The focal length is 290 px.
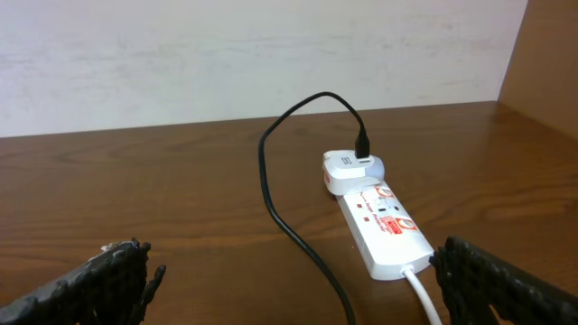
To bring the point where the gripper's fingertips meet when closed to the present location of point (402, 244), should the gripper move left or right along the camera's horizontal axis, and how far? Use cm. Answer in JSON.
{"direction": "right", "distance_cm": 11.2}

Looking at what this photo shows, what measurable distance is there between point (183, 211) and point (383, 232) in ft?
0.794

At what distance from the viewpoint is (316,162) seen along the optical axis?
0.456m

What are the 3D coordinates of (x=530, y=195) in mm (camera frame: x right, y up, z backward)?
(317, -45, -377)

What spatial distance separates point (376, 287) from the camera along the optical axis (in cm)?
26.5

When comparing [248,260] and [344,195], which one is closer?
[248,260]

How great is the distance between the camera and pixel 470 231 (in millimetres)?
328

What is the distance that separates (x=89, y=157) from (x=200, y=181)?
243 mm

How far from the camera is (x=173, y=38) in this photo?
520 millimetres

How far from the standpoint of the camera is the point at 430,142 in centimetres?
50.5

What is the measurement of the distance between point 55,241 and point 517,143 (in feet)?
2.266

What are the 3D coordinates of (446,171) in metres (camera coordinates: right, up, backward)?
(0.236, -0.015, -0.430)

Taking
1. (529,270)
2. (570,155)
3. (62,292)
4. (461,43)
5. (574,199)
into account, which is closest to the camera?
(62,292)

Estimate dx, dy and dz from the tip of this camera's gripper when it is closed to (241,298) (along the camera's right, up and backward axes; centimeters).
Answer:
(-4.0, -8.9, -16.9)

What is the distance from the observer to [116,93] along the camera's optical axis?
21.84 inches

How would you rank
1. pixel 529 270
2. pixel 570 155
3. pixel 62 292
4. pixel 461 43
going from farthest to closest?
pixel 461 43, pixel 570 155, pixel 529 270, pixel 62 292

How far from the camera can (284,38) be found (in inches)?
21.43

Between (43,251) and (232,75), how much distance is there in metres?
0.397

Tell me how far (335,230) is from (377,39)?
41.4 centimetres

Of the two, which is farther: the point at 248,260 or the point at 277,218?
the point at 277,218

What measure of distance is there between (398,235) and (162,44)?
49.5cm

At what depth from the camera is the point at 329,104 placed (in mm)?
622

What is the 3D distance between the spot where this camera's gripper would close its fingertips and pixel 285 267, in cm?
20.8

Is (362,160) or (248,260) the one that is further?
(362,160)

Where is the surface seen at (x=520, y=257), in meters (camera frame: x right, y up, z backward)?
(0.237, -0.098, -0.293)

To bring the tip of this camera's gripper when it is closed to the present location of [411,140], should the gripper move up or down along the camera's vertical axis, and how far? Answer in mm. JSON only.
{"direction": "up", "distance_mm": 71}

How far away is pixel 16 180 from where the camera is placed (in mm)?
468
